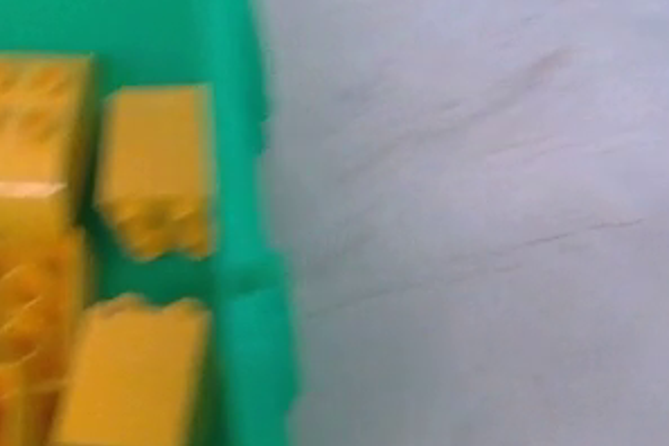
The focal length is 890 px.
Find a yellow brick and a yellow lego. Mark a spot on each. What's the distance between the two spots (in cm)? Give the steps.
Yellow brick: pixel (21, 134), depth: about 24.4 cm
Yellow lego: pixel (156, 156), depth: about 25.3 cm
Difference across the image: about 3.6 cm
Depth difference = 25.3 - 24.4 = 0.9 cm
Total distance = sqrt(difference across the image^2 + depth difference^2) = sqrt(3.6^2 + 0.9^2) = 3.7 cm
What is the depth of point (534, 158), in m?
0.290
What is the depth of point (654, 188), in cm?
28.4
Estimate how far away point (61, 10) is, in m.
0.256
